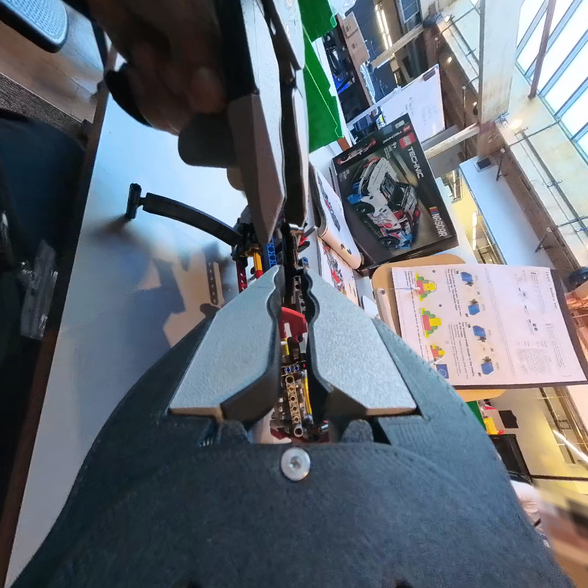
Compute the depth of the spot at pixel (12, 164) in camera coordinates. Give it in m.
Approximately 0.16 metres

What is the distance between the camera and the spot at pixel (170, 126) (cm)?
Approximately 16 centimetres

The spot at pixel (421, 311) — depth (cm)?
Approximately 59 centimetres

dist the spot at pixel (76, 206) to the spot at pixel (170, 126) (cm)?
Approximately 9 centimetres

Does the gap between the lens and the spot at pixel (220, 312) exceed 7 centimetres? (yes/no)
Yes

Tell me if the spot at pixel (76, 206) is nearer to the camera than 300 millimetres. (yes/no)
Yes

